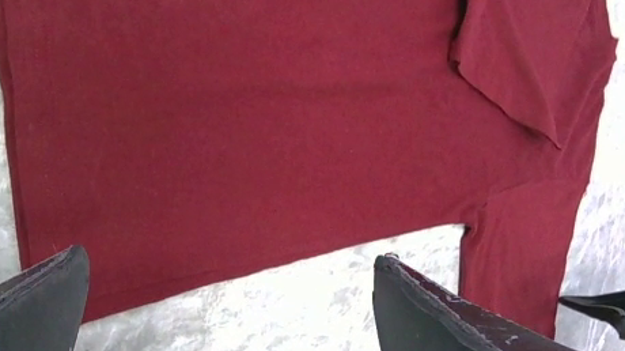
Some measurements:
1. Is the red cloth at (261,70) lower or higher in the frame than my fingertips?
higher
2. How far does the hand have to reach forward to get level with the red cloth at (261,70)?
19.6 centimeters
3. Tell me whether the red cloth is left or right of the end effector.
right
